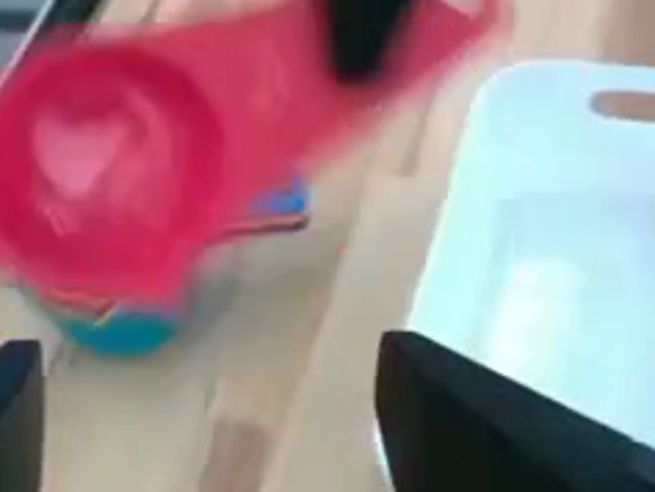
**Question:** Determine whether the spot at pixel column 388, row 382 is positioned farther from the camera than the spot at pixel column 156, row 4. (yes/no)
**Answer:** no

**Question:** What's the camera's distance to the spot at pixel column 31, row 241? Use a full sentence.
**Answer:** The spot at pixel column 31, row 241 appears at a camera distance of 21.7 centimetres.

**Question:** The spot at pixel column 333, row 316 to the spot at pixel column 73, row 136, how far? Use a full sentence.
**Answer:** The distance separating the spot at pixel column 333, row 316 and the spot at pixel column 73, row 136 is roughly 27.5 centimetres.

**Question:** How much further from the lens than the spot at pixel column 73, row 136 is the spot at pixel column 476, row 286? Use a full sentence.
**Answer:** How much farther the spot at pixel column 476, row 286 is than the spot at pixel column 73, row 136 from the camera: 19.7 centimetres.

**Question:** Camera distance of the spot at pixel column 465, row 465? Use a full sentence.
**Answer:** The spot at pixel column 465, row 465 appears at a camera distance of 8.8 centimetres.

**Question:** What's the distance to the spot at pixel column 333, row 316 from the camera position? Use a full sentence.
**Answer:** The camera is separated from the spot at pixel column 333, row 316 by 47.8 centimetres.

